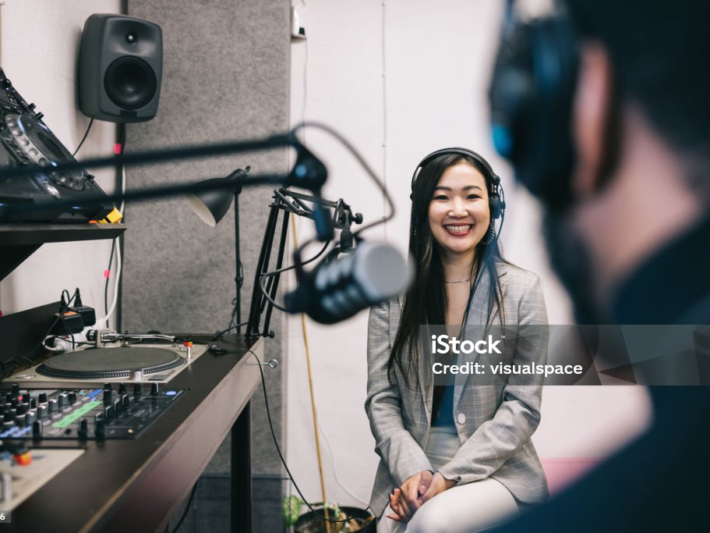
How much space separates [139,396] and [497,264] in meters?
0.89

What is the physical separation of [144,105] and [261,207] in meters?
0.45

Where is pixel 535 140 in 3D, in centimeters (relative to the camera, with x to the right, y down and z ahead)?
(11, -8, 37)

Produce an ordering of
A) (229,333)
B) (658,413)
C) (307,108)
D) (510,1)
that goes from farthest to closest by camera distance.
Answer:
(307,108), (229,333), (510,1), (658,413)

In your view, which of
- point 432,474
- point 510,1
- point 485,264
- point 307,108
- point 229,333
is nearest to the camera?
point 510,1

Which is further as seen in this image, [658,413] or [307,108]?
[307,108]

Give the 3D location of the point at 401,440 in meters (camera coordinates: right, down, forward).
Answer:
(0.10, 0.37, 1.31)

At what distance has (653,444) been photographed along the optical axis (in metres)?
0.27

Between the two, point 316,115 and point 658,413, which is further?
point 316,115

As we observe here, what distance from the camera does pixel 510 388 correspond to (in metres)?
1.35

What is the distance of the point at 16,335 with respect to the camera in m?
1.21

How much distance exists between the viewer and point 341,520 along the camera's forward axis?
5.87 ft

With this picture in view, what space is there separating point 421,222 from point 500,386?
1.42ft

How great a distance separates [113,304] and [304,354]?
638 mm

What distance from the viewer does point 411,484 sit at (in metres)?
1.21

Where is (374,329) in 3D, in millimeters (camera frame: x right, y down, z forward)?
(46, 150, 1439)

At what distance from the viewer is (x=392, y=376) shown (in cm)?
141

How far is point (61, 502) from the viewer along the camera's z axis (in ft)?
1.89

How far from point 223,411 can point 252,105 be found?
110 centimetres

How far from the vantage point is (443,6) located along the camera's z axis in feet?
6.74

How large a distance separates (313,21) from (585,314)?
76.1 inches

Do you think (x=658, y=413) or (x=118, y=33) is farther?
(x=118, y=33)

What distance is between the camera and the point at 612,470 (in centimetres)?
28
